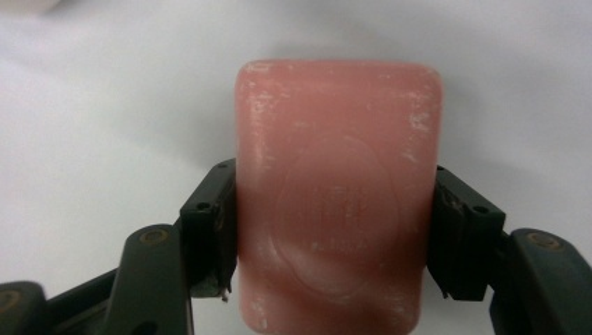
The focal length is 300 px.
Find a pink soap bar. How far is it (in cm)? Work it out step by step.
Pixel: (338, 117)
Endpoints: (238, 197), (430, 197)
Apparent size = 430 − 238 = 192 px
Actual size ≈ 4.5 cm
Depth = focal length × actual size ÷ apparent size = 300 × 4.5 ÷ 192 = 7.0 cm
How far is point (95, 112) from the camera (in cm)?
11.2
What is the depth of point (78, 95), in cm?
11.1
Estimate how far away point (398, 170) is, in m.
0.066
